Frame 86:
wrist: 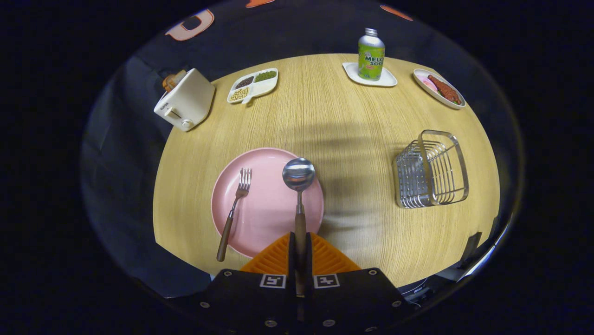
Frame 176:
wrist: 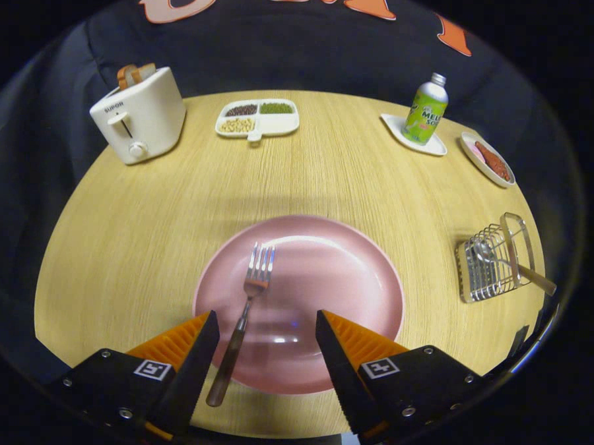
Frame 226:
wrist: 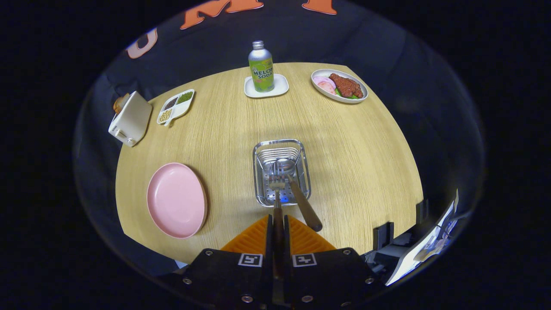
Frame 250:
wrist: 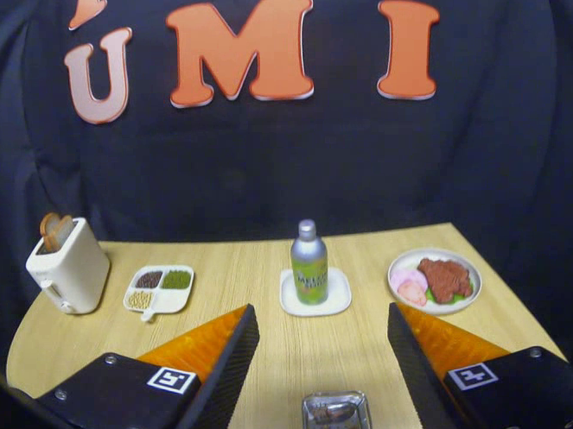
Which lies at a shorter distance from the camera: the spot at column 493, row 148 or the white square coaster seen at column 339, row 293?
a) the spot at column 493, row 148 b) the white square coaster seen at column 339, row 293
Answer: b) the white square coaster seen at column 339, row 293
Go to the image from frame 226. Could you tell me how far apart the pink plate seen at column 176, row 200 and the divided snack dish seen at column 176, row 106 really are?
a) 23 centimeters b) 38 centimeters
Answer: b) 38 centimeters
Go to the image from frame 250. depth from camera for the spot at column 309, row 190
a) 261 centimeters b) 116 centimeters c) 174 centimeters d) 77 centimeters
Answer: d) 77 centimeters
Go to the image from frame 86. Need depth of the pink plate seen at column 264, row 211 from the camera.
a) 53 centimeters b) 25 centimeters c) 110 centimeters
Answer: b) 25 centimeters
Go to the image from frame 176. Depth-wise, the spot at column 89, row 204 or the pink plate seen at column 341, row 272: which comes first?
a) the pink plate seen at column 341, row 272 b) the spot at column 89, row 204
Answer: a) the pink plate seen at column 341, row 272
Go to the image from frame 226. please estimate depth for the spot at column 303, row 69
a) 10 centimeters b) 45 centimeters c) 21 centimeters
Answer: b) 45 centimeters
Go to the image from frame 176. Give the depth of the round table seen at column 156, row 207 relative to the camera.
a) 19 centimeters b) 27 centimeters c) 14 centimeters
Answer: b) 27 centimeters
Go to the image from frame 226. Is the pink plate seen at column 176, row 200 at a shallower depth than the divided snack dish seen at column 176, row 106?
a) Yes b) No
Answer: a) Yes
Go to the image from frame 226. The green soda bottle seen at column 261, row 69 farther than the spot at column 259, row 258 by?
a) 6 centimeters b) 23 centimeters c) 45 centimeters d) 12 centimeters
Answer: b) 23 centimeters
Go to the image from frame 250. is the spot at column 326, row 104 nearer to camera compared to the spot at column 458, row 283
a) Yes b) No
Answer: b) No
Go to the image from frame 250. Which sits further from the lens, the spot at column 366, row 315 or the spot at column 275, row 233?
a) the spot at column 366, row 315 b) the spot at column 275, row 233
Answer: b) the spot at column 275, row 233
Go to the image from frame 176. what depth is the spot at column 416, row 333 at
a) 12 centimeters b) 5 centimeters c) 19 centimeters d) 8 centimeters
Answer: c) 19 centimeters
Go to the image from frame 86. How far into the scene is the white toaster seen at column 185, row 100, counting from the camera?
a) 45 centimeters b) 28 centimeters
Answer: b) 28 centimeters
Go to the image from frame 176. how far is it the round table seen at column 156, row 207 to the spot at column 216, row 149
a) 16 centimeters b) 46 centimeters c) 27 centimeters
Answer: a) 16 centimeters
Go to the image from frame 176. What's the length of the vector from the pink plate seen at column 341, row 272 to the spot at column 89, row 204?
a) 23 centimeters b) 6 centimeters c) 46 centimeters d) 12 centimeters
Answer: c) 46 centimeters
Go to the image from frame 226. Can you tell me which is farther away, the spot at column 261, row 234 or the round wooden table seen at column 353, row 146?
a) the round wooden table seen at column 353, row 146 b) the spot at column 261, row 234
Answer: a) the round wooden table seen at column 353, row 146
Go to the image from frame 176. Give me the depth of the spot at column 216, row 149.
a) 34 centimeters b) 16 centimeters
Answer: a) 34 centimeters
